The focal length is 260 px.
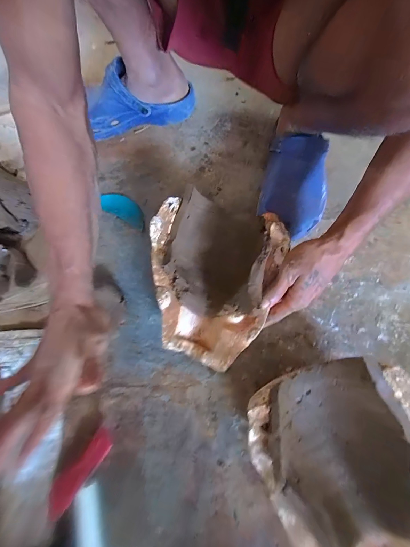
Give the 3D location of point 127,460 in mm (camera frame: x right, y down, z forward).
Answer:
(-107, 259, 366)

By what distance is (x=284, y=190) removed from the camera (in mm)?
430

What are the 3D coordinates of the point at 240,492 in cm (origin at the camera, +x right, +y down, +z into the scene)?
(4.8, 29.3, 34.7)

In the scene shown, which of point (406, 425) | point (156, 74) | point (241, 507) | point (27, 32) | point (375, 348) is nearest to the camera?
point (27, 32)

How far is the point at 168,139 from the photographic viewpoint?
552mm

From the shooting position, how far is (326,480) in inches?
11.88

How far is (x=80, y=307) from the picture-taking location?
1.041 feet

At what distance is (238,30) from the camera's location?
1.172 ft

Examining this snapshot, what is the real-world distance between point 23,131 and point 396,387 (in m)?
0.504

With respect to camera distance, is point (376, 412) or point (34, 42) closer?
point (34, 42)

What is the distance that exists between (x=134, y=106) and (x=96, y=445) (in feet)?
1.883

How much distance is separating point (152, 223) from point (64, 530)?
42.1cm

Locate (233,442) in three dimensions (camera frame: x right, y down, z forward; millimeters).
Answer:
(40, 238, 368)

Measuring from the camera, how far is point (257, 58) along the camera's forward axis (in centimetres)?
37.8

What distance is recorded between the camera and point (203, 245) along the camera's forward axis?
425mm

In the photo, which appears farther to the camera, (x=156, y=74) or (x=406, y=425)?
(x=156, y=74)

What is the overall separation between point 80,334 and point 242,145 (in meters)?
0.464

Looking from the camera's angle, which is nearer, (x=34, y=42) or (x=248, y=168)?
(x=34, y=42)

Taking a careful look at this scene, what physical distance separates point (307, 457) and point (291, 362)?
4.77 inches

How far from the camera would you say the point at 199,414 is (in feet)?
1.257

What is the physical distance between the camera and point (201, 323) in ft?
1.277

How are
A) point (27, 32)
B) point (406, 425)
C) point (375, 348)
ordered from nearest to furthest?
1. point (27, 32)
2. point (406, 425)
3. point (375, 348)

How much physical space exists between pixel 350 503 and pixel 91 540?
12.39 inches
